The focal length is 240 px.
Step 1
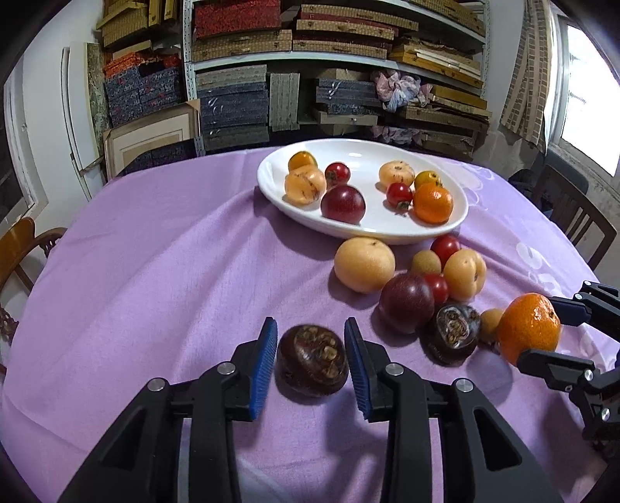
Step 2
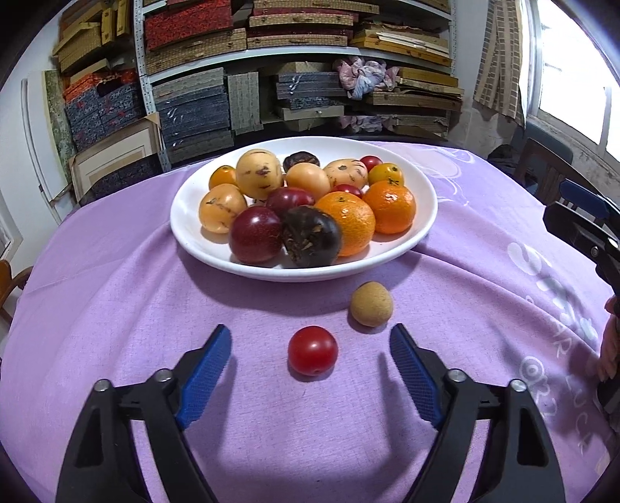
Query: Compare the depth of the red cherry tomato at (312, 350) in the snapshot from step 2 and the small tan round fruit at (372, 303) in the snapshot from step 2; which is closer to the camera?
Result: the red cherry tomato
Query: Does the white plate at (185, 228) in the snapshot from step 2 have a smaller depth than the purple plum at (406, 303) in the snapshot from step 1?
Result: no
